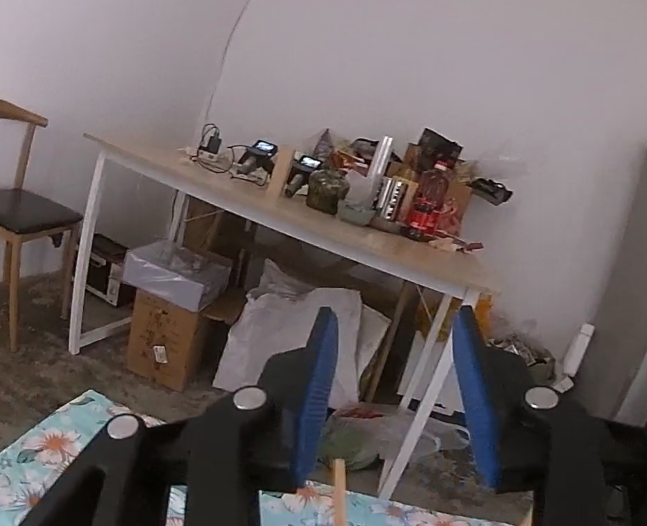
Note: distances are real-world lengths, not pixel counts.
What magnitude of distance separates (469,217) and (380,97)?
80.0 centimetres

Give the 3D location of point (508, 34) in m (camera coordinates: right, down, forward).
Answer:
(0.999, -1.264, 1.962)

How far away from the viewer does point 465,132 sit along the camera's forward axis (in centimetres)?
206.6

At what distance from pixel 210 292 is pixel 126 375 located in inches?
16.82

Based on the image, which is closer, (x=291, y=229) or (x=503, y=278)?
(x=291, y=229)

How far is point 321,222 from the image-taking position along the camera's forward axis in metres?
1.08

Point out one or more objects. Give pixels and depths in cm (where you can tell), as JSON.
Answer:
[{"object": "cluttered desk", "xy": [366, 252], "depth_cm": 97.8}, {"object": "floral cloth", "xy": [46, 475]}]

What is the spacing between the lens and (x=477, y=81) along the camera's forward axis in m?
2.03

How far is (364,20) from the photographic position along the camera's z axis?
2149 mm

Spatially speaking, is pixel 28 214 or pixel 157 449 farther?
pixel 28 214

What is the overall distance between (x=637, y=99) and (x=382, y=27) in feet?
5.08

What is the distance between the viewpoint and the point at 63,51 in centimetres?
131.8

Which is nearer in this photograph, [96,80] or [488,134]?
[96,80]

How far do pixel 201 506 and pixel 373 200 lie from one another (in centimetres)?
136.6

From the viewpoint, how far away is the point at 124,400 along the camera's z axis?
1.19m

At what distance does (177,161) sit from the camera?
1.25 m

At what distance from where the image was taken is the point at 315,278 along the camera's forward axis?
1.81m

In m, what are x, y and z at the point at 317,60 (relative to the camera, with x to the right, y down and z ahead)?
(-0.062, -1.137, 2.232)
